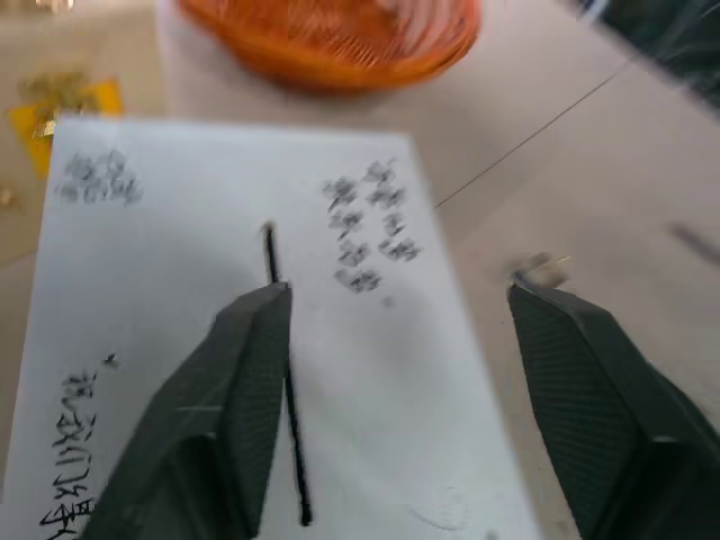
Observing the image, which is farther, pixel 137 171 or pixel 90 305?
pixel 137 171

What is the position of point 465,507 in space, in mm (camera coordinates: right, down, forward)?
(26, 60, 111)

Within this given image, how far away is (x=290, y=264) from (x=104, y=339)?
2.04 inches

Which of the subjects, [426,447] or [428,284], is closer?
[426,447]

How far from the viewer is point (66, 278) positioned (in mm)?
110

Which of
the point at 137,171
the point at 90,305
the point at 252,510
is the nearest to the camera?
the point at 252,510

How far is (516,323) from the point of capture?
0.374ft

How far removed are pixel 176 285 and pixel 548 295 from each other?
0.297 feet

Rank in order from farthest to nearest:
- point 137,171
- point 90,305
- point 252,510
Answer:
point 137,171 → point 90,305 → point 252,510

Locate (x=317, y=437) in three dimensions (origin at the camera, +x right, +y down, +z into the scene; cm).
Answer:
(-1.0, 4.1, 10.8)

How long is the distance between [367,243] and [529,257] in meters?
0.263

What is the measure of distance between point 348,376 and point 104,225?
7.8 cm

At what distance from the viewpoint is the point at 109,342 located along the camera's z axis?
10.3 cm

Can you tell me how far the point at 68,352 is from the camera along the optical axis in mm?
99

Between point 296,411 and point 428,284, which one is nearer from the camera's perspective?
point 296,411

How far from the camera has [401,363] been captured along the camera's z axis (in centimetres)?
12.6

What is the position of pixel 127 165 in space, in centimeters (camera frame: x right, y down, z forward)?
(-7.0, -3.1, 13.3)

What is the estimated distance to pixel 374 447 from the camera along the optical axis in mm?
111

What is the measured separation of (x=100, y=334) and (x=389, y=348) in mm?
74

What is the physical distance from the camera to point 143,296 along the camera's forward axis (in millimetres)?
112

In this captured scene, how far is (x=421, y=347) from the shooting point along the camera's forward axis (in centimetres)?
13.1

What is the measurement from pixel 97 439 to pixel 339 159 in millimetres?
114

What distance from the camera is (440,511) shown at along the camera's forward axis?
108 mm
